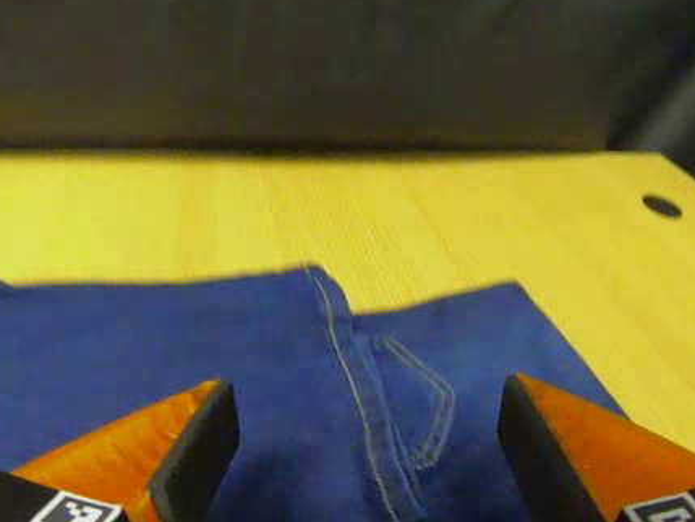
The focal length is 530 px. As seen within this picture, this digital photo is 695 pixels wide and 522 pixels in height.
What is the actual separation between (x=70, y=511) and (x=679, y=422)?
1.051 ft

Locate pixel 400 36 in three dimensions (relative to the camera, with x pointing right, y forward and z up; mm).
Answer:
(47, 417, 224)

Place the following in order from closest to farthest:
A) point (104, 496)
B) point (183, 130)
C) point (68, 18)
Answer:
point (104, 496) → point (68, 18) → point (183, 130)

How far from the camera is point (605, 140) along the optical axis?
1.873 feet

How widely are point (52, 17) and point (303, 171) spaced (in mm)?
274

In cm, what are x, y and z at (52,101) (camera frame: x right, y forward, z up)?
(-26.3, 38.4, 14.8)

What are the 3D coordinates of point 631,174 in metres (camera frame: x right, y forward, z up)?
(0.339, 0.545, 0.107)

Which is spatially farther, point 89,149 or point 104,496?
point 89,149

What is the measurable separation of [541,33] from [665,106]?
24.3 cm

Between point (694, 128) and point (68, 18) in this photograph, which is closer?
point (68, 18)

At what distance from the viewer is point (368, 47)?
42.0 cm

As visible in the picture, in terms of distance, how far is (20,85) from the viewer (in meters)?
0.363

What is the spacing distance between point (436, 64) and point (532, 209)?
0.180 meters

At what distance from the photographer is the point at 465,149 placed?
21.05 inches

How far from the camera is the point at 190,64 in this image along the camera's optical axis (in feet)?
1.285

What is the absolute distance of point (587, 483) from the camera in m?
0.089

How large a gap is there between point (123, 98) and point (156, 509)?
1.344 ft

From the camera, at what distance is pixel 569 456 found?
102 mm

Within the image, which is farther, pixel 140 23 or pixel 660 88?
pixel 660 88

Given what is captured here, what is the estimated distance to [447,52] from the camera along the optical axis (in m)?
0.439

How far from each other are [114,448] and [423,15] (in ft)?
1.438

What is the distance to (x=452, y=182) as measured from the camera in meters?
0.484

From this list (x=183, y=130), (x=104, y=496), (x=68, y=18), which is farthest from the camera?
(x=183, y=130)
